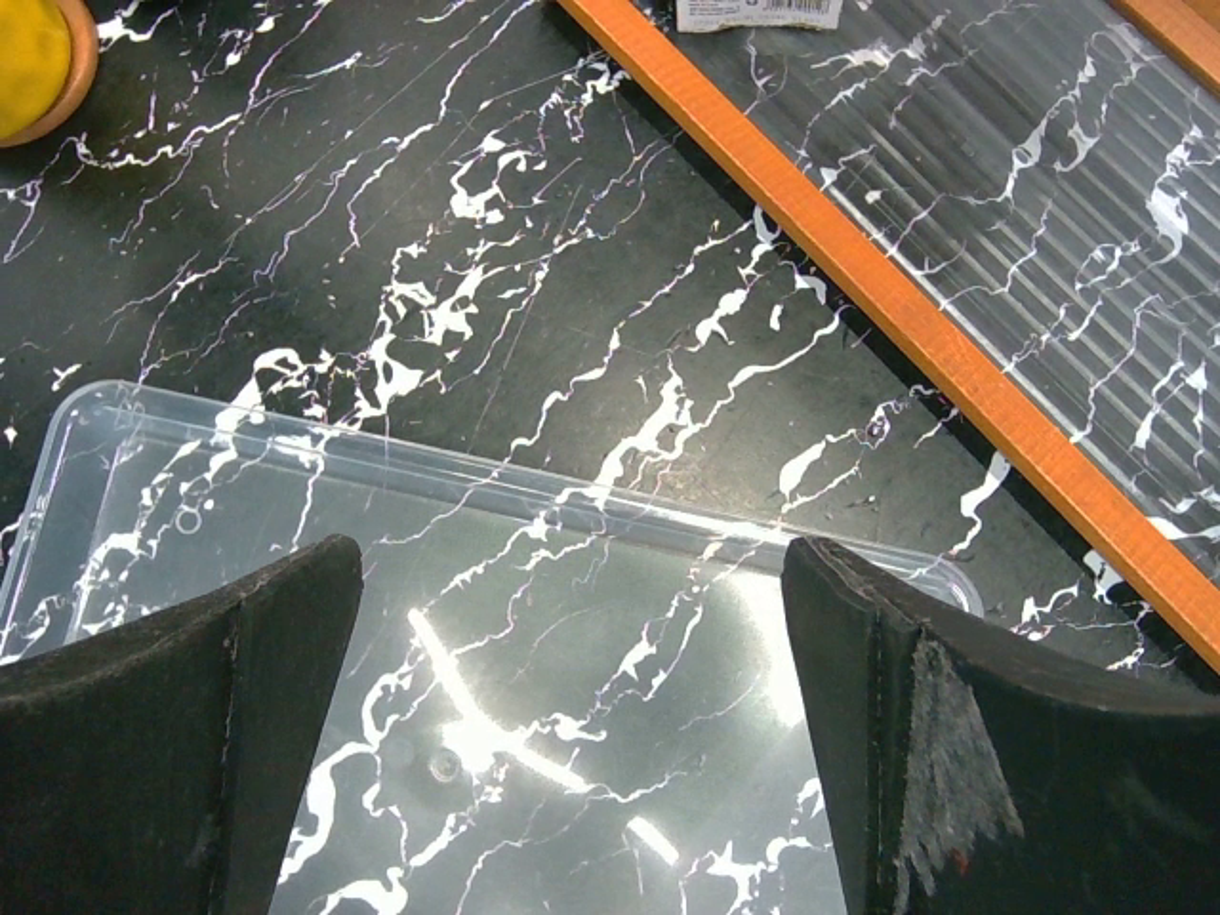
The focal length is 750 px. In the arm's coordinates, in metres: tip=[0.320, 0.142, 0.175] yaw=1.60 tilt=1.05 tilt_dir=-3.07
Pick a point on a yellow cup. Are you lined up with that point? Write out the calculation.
Yellow cup: pixel (35, 42)
Where the gripper would land if it went straight down: (612, 570)
Gap right in the image ≈ -0.245 m
Gap up in the image ≈ 0.224 m
Image right, in the arm's axes = (cos(yaw), sin(yaw)) = (cos(1.60), sin(1.60)) = (-0.029, 1.000)
Image up, in the arm's axes = (-sin(yaw), cos(yaw)) = (-1.000, -0.029)
Move = gap right * image right + gap up * image up = -0.245 * (-0.029, 1.000) + 0.224 * (-1.000, -0.029) = (-0.217, -0.251) m
Target = tip + move = (0.320, 0.142) + (-0.217, -0.251) = (0.103, -0.109) m
Distance to move = sqrt((-0.217)^2 + (-0.251)^2) = 0.332 m
Lined up (within 0.02 m)? 0.332 >= 0.02, so no
